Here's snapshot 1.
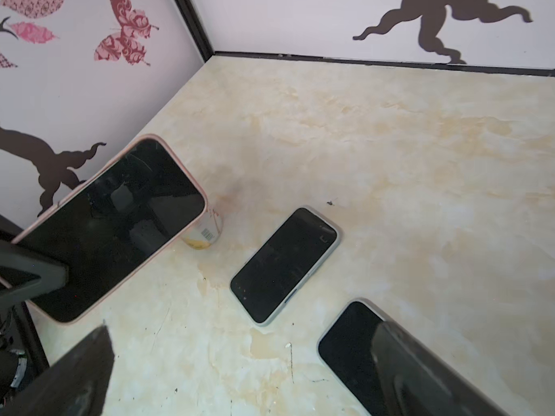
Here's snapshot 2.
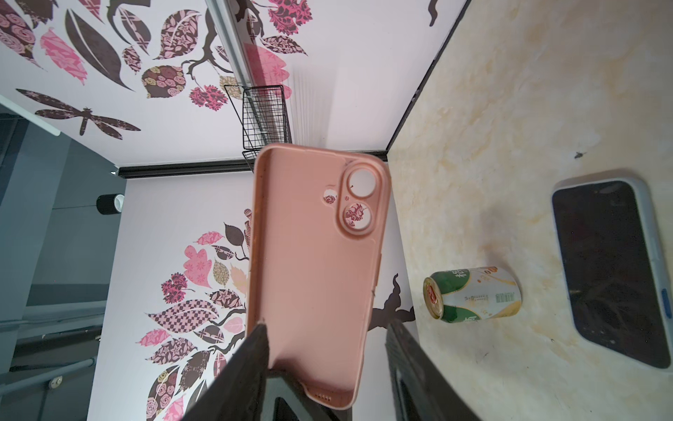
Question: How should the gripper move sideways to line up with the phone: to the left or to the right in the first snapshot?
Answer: Left.

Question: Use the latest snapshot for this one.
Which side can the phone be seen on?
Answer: Right.

